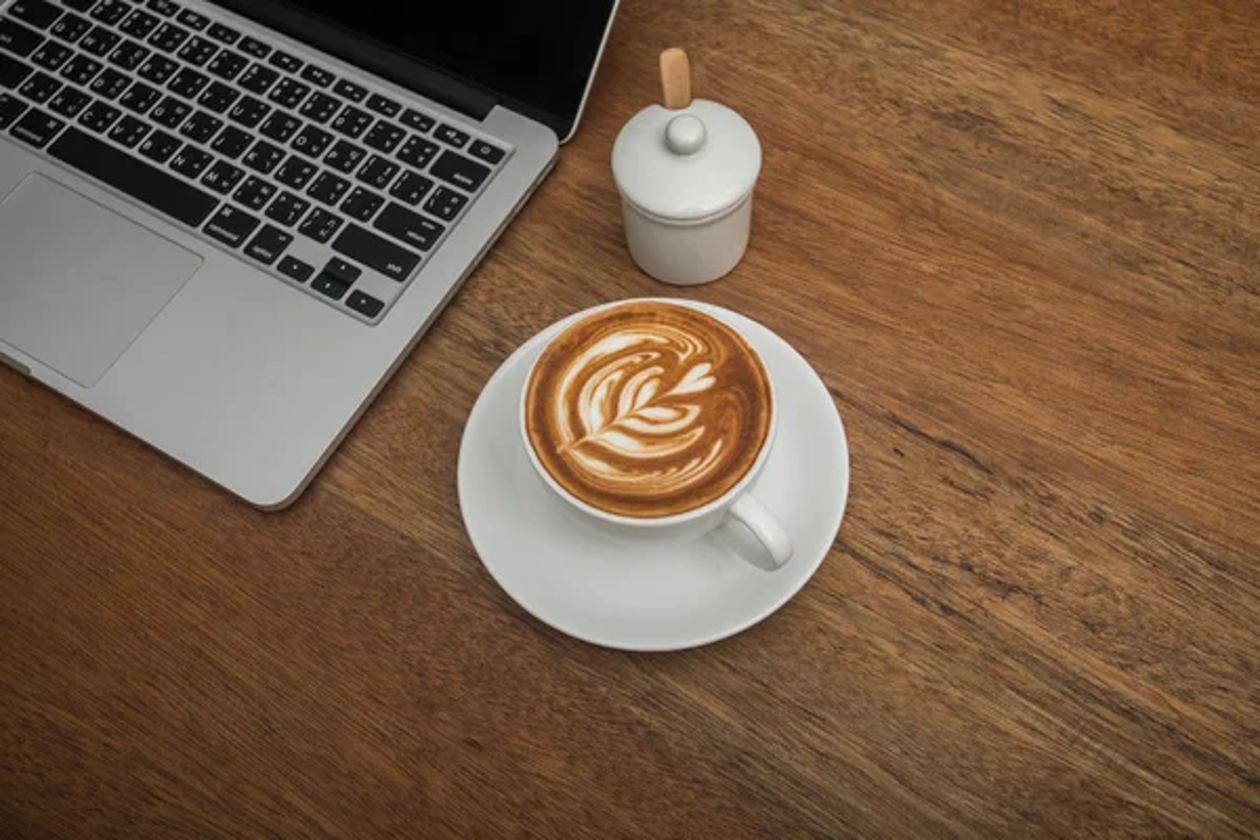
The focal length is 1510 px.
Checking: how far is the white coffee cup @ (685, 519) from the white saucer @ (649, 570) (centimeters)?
Just about 6.2 centimeters.
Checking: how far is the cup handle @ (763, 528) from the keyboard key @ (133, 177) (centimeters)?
Just about 37.0 centimeters.
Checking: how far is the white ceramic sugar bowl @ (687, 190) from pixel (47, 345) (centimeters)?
Just about 31.5 centimeters.
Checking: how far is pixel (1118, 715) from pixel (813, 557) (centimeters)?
Just about 14.3 centimeters.
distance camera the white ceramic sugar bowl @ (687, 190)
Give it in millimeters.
Looks like 655 millimeters.
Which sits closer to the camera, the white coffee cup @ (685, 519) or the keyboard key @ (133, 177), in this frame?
The white coffee cup, I think.
